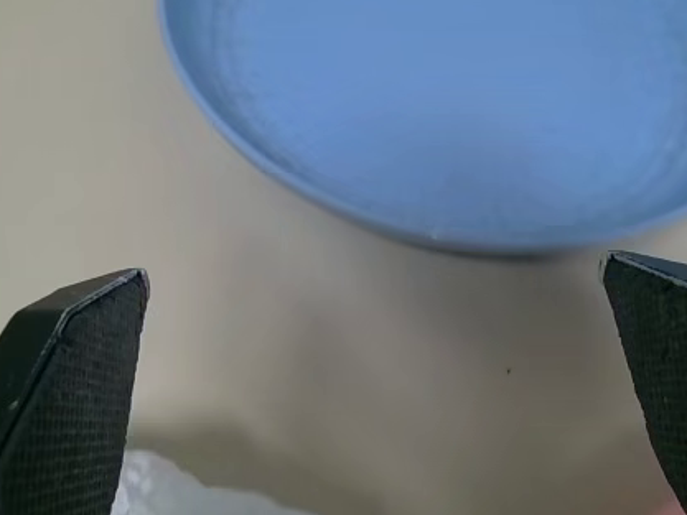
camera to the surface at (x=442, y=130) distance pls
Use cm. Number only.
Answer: 20.7
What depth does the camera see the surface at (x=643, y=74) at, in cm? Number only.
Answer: 22.4
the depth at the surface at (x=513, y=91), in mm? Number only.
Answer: 219
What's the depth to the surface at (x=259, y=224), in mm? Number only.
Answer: 184
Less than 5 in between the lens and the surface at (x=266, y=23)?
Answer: No
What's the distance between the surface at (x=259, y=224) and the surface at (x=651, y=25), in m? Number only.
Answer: 0.159
